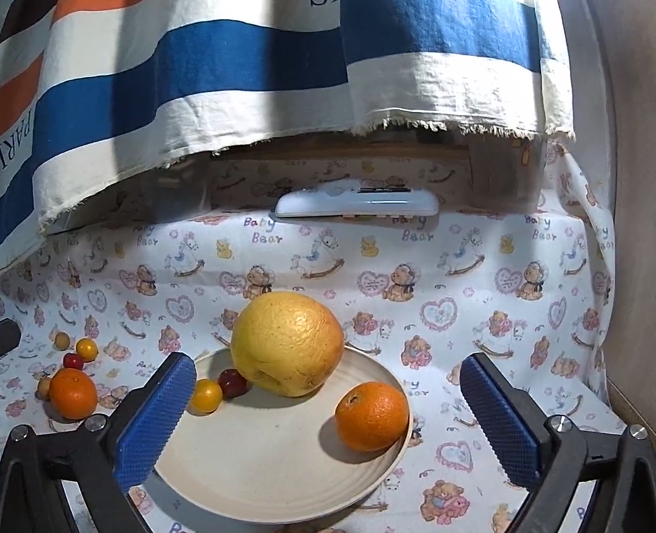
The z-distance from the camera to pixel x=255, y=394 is 25.7 cm.
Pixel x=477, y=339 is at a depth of 27.6 cm.
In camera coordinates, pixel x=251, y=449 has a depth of 19.8 cm.
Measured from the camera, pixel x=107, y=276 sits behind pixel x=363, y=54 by 11.8 cm.
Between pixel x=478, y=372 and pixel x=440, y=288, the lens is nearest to pixel x=478, y=372.
